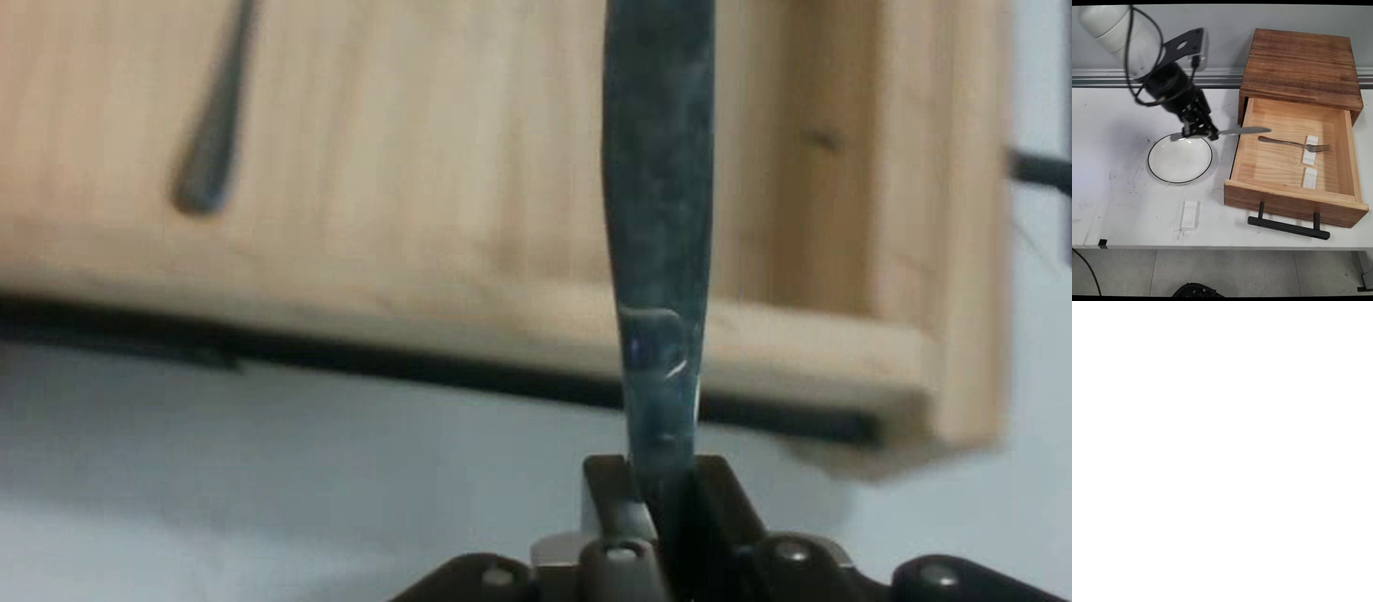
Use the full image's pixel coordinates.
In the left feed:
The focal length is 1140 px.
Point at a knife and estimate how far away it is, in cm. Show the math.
Pixel: (658, 182)
Edges: (605, 218), (710, 220)
Apparent size = sqrt((710 - 605)^2 + (220 - 218)^2) = 105 px
Actual size: about 1.5 cm
Depth = focal length * actual size / apparent size = 1140 * 1.5 / 105 = 16.3 cm
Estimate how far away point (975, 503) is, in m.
0.37
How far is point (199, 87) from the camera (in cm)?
42.1
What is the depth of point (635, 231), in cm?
16.8
